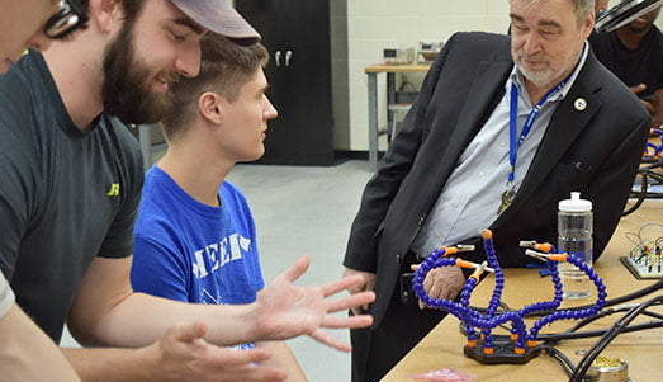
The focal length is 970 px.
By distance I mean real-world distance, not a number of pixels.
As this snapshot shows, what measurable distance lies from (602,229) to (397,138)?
60cm

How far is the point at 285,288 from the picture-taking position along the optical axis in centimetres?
146

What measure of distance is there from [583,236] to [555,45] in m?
0.46

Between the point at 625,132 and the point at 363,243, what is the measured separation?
730 mm

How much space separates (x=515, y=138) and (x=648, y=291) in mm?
559

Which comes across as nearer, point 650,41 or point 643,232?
point 643,232

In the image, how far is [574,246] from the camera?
2.27 metres

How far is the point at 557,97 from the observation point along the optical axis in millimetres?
2319

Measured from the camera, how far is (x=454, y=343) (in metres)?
1.84

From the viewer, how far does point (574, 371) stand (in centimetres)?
157

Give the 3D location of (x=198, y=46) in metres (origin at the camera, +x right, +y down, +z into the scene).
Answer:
(-0.22, -0.24, 1.60)

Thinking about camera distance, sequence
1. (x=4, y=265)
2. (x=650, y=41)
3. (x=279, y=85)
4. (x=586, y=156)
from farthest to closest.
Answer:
(x=279, y=85), (x=650, y=41), (x=586, y=156), (x=4, y=265)

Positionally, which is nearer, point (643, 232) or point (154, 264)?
point (154, 264)

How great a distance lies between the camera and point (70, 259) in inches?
59.3

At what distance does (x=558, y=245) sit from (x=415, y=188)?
0.39 metres

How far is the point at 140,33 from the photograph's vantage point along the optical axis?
1.54m

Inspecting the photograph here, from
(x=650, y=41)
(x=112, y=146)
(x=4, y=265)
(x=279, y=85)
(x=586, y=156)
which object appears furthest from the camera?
(x=279, y=85)

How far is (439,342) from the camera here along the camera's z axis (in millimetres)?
1850

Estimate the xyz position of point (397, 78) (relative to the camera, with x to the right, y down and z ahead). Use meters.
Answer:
(0.54, -0.92, 7.90)

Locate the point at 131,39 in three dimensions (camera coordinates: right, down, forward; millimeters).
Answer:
(-315, -237, 1533)

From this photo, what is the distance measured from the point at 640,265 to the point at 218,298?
1027 mm

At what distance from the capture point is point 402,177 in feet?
8.45

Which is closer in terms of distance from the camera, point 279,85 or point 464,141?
point 464,141
